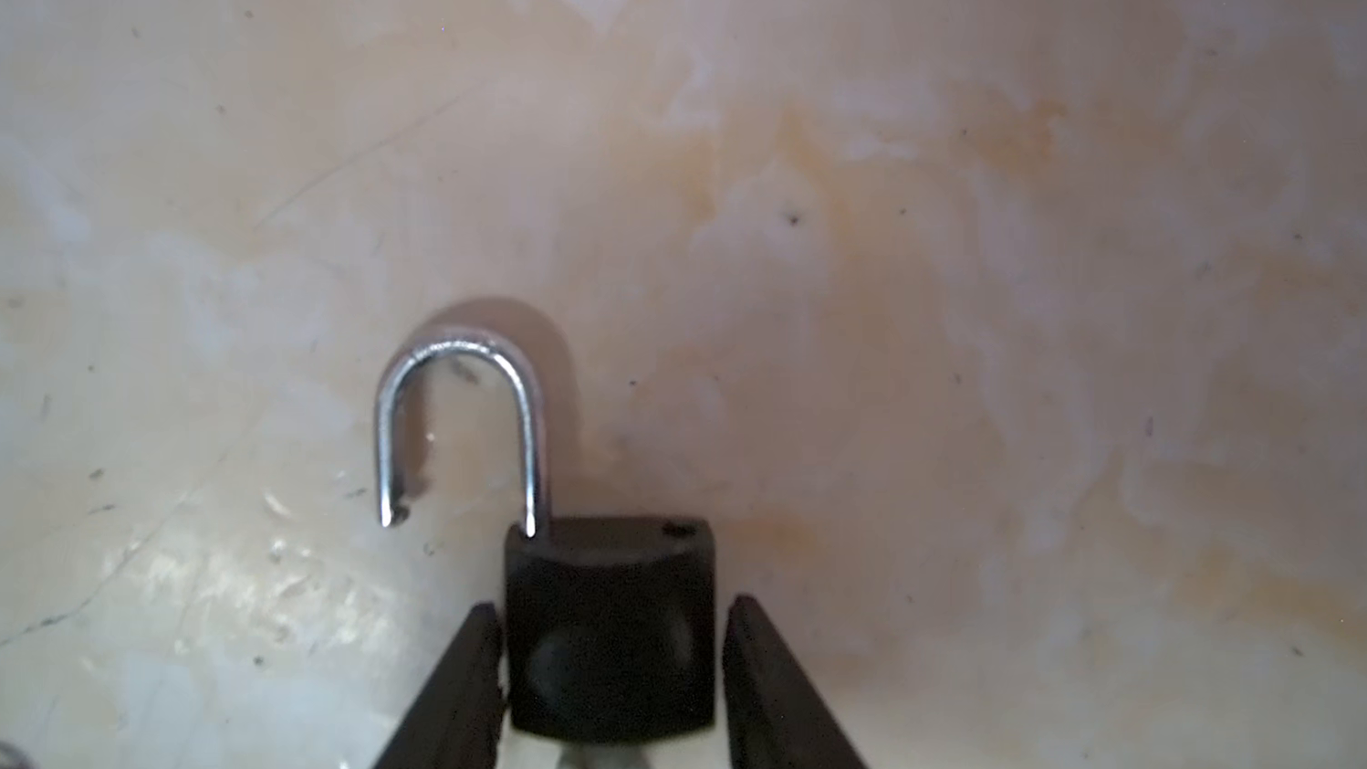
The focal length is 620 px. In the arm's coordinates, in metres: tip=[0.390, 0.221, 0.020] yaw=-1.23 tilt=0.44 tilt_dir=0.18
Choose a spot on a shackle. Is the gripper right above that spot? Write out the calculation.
Shackle: at (436, 342)
Where the gripper would land: (602, 645)
Offset right in the image: about -0.025 m
Offset up in the image: about 0.043 m
Image right, in the arm's axes = (cos(yaw), sin(yaw)) = (cos(-1.23), sin(-1.23)) = (0.334, -0.942)
Image up, in the arm's axes = (-sin(yaw), cos(yaw)) = (0.942, 0.334)
Move = offset right * image right + offset up * image up = -0.025 * (0.334, -0.942) + 0.043 * (0.942, 0.334) = (0.032, 0.038) m
Goal = tip + move = (0.390, 0.221) + (0.032, 0.038) = (0.422, 0.259) m
Length of the move = sqrt(0.032^2 + 0.038^2) = 0.050 m
Lined up (within 0.02 m)? 0.050 >= 0.02, so no
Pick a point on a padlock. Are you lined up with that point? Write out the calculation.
Padlock: at (607, 578)
Where the gripper would land: (602, 645)
Offset right in the image: about 0.000 m
Offset up in the image: about 0.013 m
Image right, in the arm's axes = (cos(yaw), sin(yaw)) = (cos(-1.23), sin(-1.23)) = (0.334, -0.942)
Image up, in the arm's axes = (-sin(yaw), cos(yaw)) = (0.942, 0.334)
Move = offset right * image right + offset up * image up = 0.000 * (0.334, -0.942) + 0.013 * (0.942, 0.334) = (0.012, 0.004) m
Goal = tip + move = (0.390, 0.221) + (0.012, 0.004) = (0.402, 0.225) m
Length of the move = sqrt(0.012^2 + 0.004^2) = 0.013 m
Lined up (within 0.02 m)? 0.013 < 0.02, so yes
